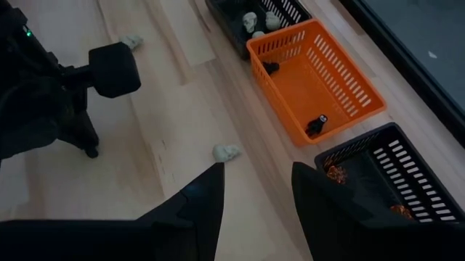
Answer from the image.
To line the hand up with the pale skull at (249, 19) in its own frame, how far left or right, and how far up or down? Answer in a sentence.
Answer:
The alignment correction needed for the pale skull at (249, 19) in the gripper's frame is 0.01 m to the right and 0.09 m up.
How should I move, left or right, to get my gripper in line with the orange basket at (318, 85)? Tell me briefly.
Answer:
Right!
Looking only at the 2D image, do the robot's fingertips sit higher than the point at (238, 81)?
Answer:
No.
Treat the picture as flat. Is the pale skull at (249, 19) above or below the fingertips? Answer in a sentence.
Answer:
The pale skull at (249, 19) appears above the fingertips in the picture.
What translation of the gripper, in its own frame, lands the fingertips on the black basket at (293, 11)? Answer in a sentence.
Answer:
The move is 0.08 m to the right, 0.10 m up and 0.29 m forward.
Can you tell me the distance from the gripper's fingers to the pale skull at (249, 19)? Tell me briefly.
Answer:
My estimate: 0.32 m.
